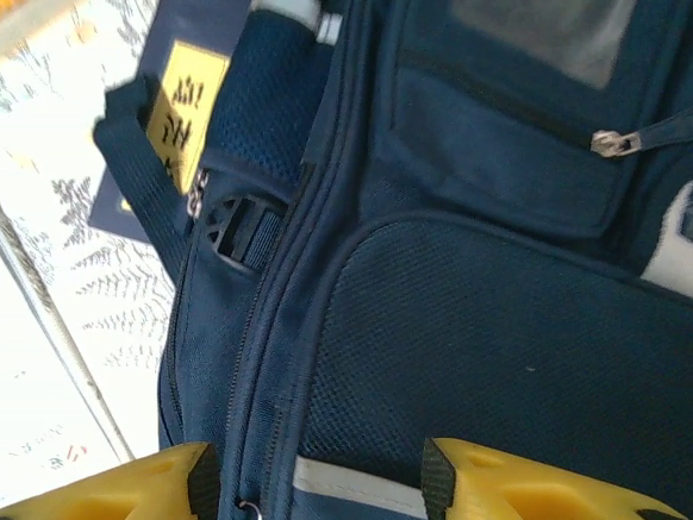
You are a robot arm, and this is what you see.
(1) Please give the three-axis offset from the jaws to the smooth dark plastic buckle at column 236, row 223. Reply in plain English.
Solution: 3 cm left, 1 cm up and 11 cm forward to reach the smooth dark plastic buckle at column 236, row 223.
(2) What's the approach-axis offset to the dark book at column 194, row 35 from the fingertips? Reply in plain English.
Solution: 21 cm more.
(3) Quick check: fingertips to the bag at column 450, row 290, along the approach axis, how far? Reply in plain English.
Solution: Approximately 8 cm.
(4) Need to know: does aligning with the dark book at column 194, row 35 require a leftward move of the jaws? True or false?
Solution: True
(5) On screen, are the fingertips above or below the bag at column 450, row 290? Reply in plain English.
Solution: The fingertips appear below the bag at column 450, row 290 in the picture.
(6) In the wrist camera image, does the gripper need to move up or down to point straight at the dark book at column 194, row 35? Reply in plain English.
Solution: Shift up.
